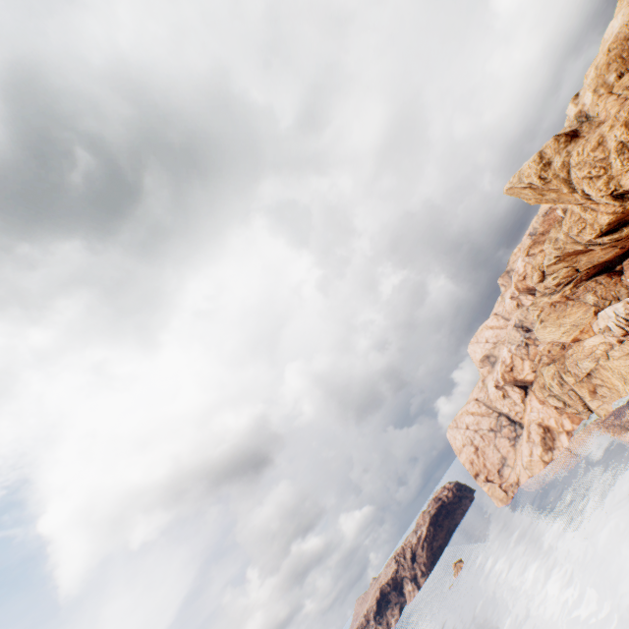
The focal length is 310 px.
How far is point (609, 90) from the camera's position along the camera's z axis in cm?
5188

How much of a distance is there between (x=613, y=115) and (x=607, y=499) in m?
65.8

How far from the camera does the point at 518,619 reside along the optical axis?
60.2 m

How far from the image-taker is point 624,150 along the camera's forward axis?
1815 inches

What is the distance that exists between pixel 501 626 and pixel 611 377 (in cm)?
6241

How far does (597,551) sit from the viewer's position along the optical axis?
5203 centimetres

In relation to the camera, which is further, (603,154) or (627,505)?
(627,505)

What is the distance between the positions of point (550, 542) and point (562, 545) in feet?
18.7

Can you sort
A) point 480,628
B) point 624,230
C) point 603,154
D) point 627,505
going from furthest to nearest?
point 480,628, point 624,230, point 627,505, point 603,154

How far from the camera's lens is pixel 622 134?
44125 mm

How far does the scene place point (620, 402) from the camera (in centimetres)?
7719

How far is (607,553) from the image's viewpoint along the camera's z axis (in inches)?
1949

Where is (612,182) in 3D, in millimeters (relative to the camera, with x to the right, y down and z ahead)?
(45555, -20188, 48031)

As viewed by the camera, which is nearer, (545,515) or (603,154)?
(603,154)

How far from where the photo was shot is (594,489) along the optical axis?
6431 cm

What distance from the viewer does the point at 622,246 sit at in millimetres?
72625

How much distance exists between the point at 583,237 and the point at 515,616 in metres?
78.9

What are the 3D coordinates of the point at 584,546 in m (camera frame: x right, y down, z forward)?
(47.88, 41.25, 55.81)

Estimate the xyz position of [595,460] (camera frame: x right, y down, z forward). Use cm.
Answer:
(6379, 3318, 7150)

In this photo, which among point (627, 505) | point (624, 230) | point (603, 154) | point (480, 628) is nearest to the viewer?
point (603, 154)

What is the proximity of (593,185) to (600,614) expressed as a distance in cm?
6261

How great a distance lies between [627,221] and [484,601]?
93.5 meters

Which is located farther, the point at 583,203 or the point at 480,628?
the point at 480,628
